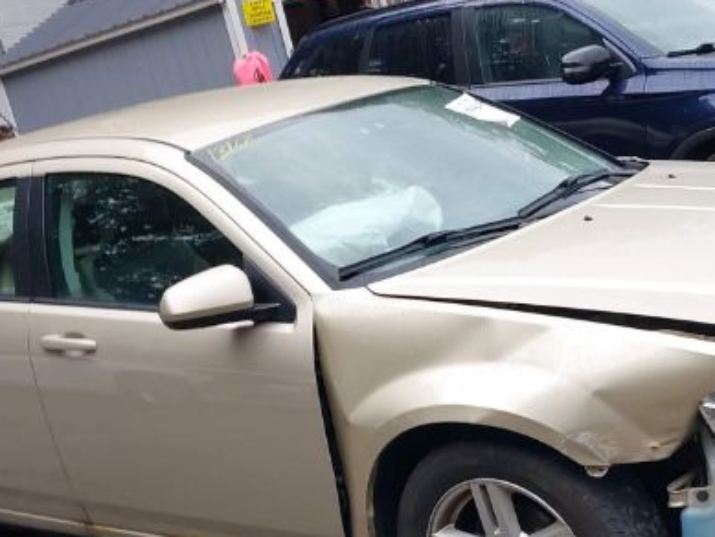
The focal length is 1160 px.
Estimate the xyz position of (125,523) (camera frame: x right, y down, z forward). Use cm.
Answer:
(-81, 89, 405)

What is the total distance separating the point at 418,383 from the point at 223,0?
40.8ft

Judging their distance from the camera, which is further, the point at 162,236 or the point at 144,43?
the point at 144,43

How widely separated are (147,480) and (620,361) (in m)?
1.77

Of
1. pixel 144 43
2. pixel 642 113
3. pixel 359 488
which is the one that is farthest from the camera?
pixel 144 43

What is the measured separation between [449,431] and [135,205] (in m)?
1.40

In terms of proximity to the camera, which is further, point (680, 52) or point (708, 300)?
point (680, 52)

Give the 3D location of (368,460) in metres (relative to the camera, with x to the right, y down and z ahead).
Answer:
(0.03, 0.54, 3.23)

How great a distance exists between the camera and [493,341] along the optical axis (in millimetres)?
2991

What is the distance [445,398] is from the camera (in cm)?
300

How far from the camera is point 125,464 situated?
3881 mm

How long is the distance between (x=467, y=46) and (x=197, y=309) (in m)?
4.59

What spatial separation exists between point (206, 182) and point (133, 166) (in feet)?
1.13

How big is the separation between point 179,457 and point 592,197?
5.22 feet

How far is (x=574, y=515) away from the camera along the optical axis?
9.44 feet

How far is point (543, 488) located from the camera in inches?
114

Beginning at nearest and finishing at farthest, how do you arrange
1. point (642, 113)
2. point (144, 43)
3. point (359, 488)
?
1. point (359, 488)
2. point (642, 113)
3. point (144, 43)

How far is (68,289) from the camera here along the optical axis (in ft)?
13.2

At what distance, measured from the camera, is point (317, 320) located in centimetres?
329

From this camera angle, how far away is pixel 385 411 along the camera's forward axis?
315 cm

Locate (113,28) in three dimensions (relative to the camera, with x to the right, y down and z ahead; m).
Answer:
(-3.28, -3.20, 16.15)

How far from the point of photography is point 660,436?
9.04ft

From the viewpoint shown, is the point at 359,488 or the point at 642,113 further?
the point at 642,113
